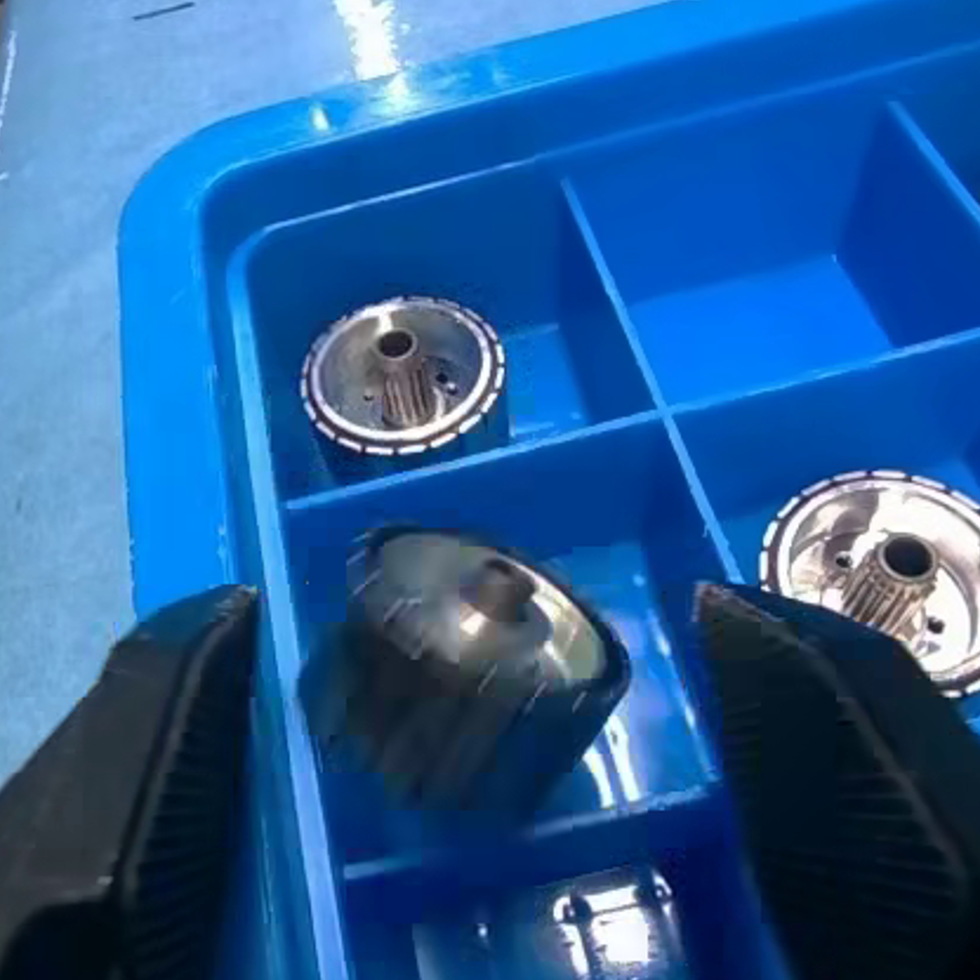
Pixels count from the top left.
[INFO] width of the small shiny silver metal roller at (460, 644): 2.9 centimeters
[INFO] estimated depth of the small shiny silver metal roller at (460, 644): 9.0 centimeters
